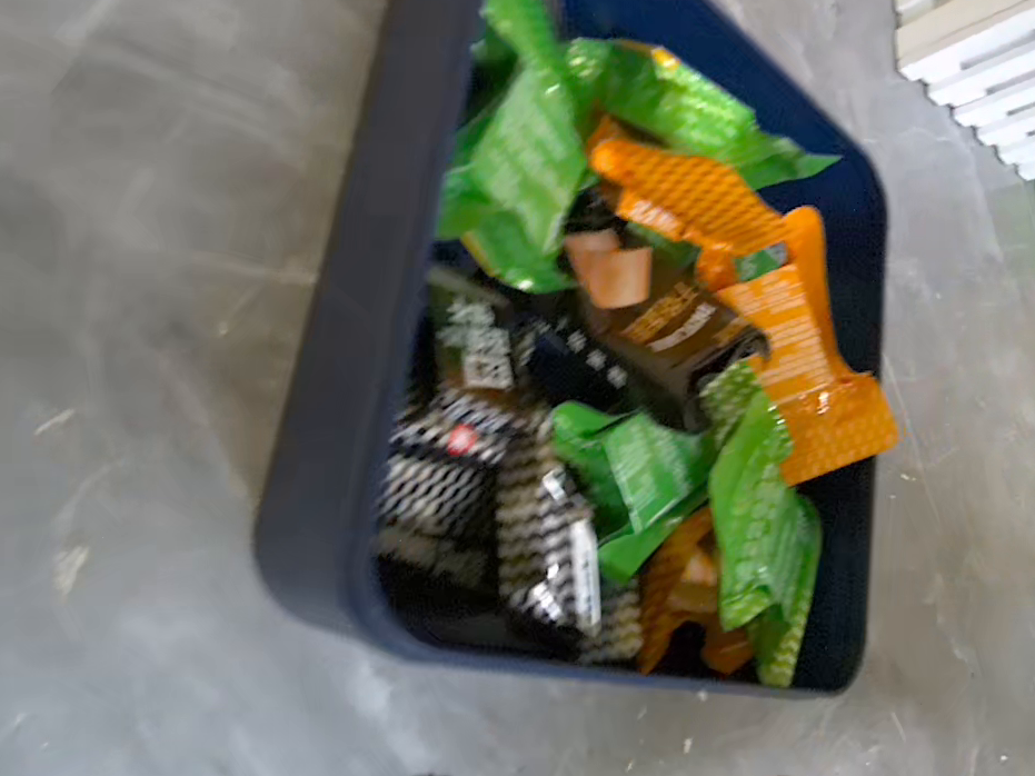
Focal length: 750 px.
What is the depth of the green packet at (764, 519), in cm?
24.4
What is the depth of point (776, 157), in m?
0.245
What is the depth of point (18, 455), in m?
0.153
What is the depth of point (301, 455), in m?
0.170
